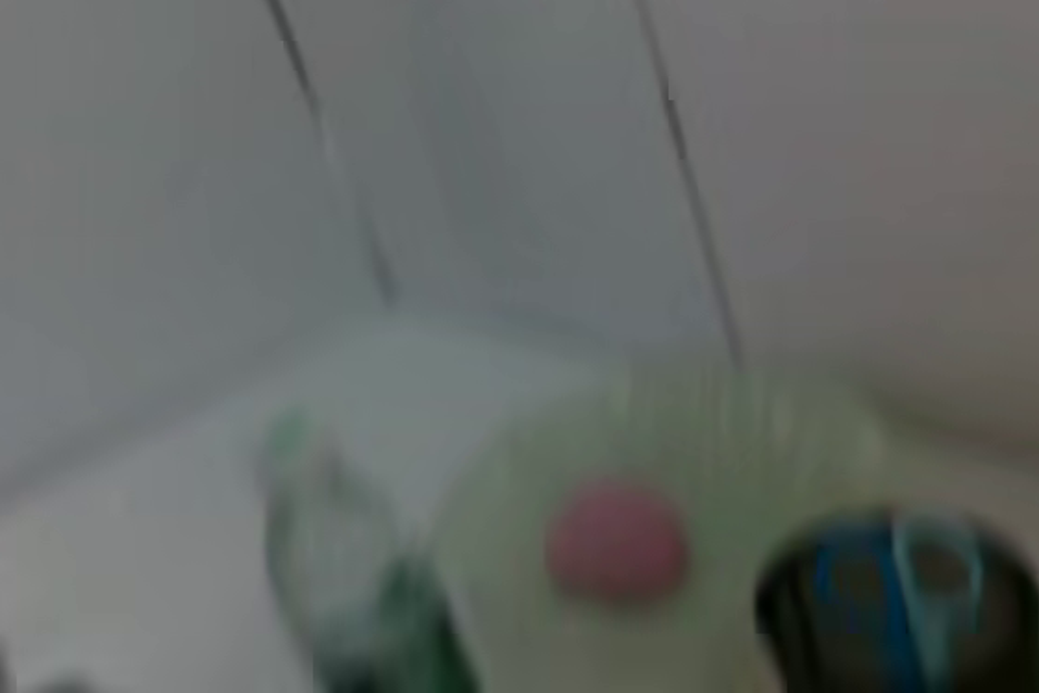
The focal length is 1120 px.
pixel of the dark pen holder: (821, 653)
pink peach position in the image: (615, 540)
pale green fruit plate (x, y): (771, 427)
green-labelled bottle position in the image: (350, 580)
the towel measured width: towel not found
